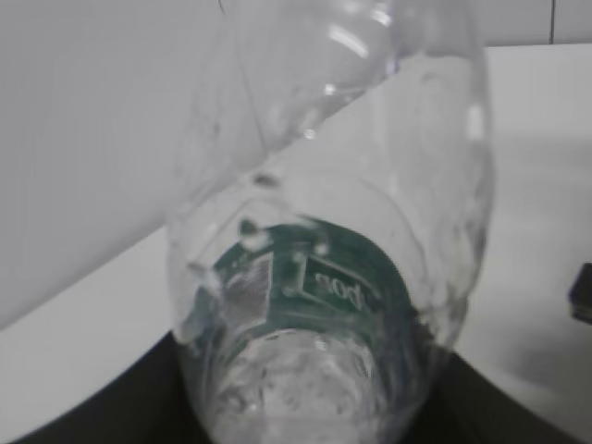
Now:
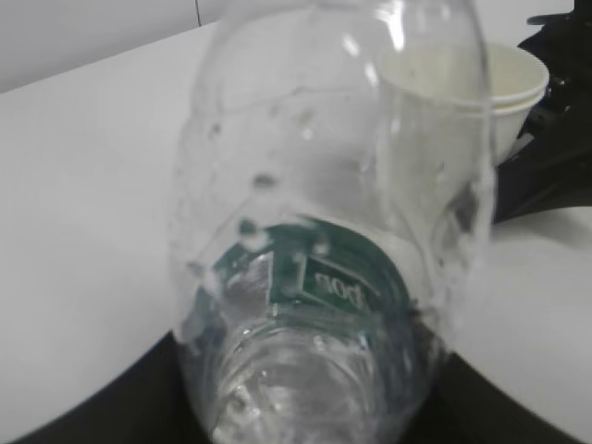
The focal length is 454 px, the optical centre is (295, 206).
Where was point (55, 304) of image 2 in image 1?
out of view
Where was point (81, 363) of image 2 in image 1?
out of view
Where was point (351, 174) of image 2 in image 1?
[463, 299]
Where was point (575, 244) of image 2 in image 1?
out of view
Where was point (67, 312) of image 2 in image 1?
out of view
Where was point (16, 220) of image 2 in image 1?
hidden
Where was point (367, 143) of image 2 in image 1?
[470, 259]
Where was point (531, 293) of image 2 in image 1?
out of view
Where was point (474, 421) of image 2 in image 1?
on the gripper
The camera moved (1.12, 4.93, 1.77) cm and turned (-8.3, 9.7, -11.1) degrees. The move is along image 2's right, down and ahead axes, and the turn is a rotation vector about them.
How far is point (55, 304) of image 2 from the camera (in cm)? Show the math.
In image 1: out of view, so can't triangulate
Estimated depth ~ 20.2 cm
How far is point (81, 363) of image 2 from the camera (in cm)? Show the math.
In image 1: out of view, so can't triangulate
Estimated depth ~ 17.9 cm
